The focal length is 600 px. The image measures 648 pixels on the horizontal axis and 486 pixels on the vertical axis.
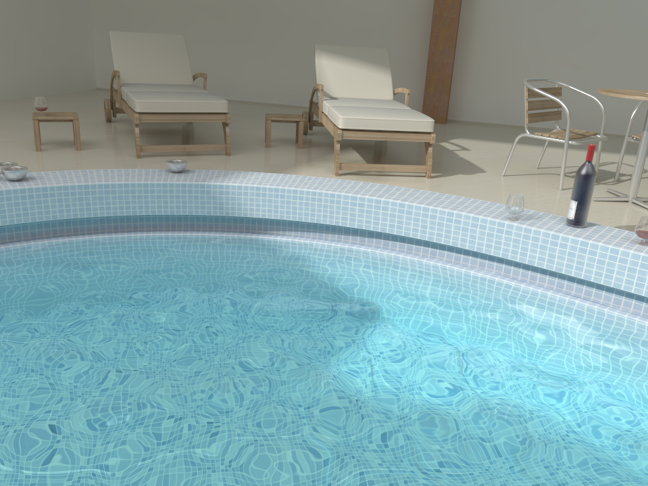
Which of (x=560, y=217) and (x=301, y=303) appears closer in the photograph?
(x=301, y=303)

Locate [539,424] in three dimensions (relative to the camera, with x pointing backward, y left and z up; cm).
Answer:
(-208, -75, -63)

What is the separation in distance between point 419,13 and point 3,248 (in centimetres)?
564

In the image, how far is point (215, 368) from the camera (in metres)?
2.30

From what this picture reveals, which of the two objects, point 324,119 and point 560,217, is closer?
point 560,217

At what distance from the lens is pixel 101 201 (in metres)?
3.52

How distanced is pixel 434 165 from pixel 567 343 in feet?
8.14

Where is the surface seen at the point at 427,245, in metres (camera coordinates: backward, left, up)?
(-3.59, -0.62, -0.02)

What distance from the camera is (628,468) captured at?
188 cm

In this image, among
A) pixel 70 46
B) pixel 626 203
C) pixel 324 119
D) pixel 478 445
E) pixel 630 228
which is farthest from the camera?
pixel 70 46

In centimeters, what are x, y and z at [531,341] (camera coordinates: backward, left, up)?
(-265, -92, -44)

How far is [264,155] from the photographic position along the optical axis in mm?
4904

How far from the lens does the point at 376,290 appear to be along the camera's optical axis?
3082 mm

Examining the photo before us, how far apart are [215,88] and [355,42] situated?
203 centimetres

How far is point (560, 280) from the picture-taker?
3.21 meters

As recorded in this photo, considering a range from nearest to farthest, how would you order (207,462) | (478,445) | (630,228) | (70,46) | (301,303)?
(207,462) → (478,445) → (301,303) → (630,228) → (70,46)

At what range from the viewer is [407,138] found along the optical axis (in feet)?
14.2

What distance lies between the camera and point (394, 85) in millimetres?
7587

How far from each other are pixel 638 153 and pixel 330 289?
2.43 metres

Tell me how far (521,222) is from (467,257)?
40 cm

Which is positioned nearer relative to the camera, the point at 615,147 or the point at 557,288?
the point at 557,288

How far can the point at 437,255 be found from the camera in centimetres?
358

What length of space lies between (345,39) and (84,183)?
195 inches
